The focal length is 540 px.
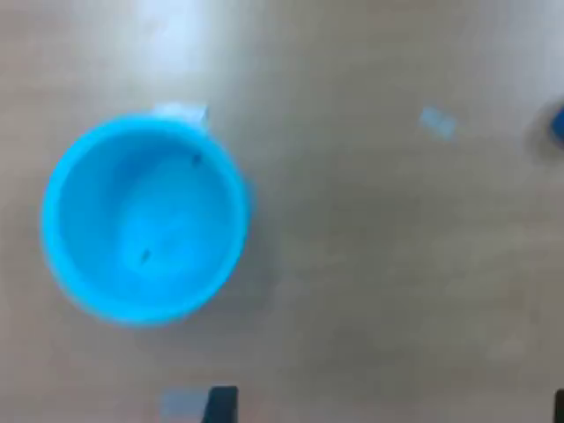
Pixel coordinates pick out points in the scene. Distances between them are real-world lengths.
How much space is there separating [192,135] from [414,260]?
6.68 inches

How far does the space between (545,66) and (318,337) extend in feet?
0.728

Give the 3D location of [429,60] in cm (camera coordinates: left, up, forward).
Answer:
(-9.2, 9.4, 33.5)

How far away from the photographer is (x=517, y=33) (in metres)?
0.334

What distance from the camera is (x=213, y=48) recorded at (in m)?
0.332

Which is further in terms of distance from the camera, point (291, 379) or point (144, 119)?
point (291, 379)

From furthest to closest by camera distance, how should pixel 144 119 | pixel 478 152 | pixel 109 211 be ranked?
pixel 478 152
pixel 109 211
pixel 144 119

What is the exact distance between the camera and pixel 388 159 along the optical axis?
1.120ft

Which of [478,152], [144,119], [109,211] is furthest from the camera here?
[478,152]

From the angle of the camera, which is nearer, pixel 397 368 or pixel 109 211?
pixel 109 211

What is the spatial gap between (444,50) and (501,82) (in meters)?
0.041

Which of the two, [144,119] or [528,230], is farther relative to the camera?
[528,230]

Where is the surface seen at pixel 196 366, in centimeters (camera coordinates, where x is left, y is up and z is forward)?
(5.5, -9.9, 35.1)

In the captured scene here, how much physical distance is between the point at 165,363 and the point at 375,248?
155 mm

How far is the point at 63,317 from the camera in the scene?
347 millimetres

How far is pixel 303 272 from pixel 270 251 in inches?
1.01

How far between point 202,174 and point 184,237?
4.1cm

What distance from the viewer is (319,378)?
353mm

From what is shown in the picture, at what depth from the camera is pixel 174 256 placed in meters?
0.336

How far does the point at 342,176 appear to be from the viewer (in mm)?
342

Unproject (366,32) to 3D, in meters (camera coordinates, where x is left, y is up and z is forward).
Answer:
(-0.052, 0.111, 0.333)

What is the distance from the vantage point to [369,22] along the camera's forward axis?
13.08 inches

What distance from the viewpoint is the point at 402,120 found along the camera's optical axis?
0.339 metres
